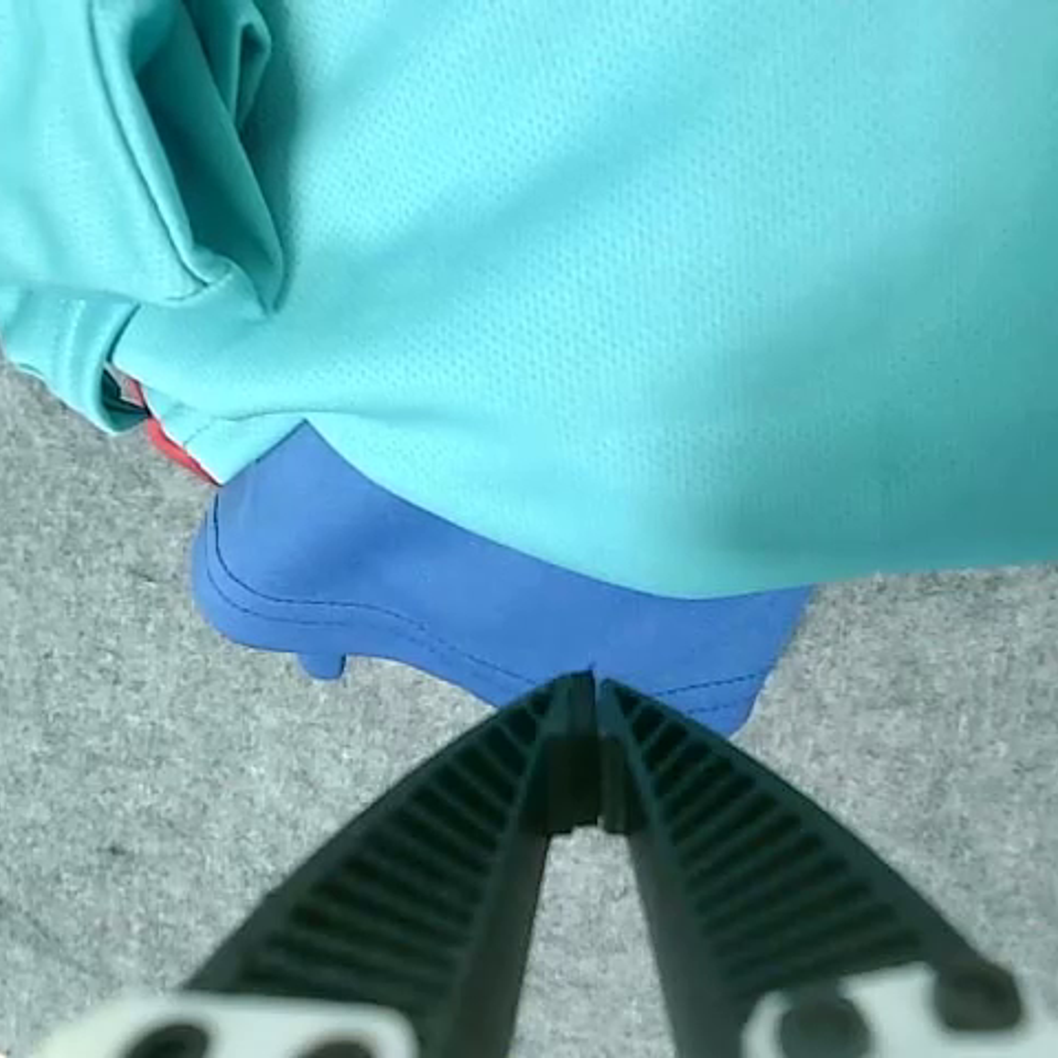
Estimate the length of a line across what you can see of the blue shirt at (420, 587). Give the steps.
Physical size ≈ 13.1 cm
Edge pixels: (205, 519), (756, 693)
Size in the image = √((756 − 205)² + (693 − 519)²) = 578 px
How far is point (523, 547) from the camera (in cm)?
16.6
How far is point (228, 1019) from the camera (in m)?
0.072
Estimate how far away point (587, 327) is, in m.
0.144
